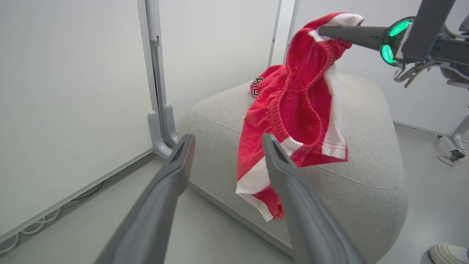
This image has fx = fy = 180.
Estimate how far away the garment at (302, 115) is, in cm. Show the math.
Actual size ≈ 12.9 cm
Endpoints: (248, 110), (341, 120)
Apparent size = √((341 - 248)² + (120 - 110)²) = 94 px
Depth = focal length × actual size / apparent size = 180 × 12.9 / 94 = 24.7 cm
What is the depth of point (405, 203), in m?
0.297
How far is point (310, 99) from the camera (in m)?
0.249
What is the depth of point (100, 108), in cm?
52.4
